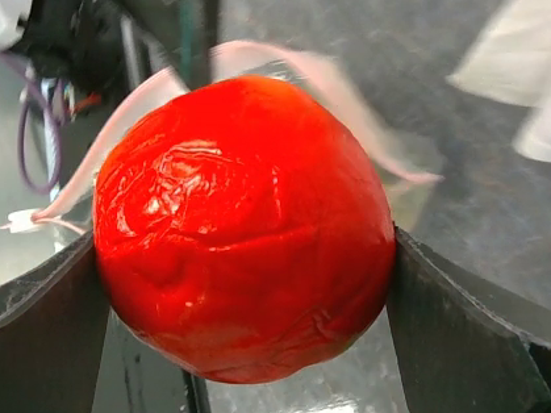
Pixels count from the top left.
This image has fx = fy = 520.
Prompt: Looking at the picture, what's the actual width of the red food?
[A] 0.071 m [B] 0.119 m
Response: A

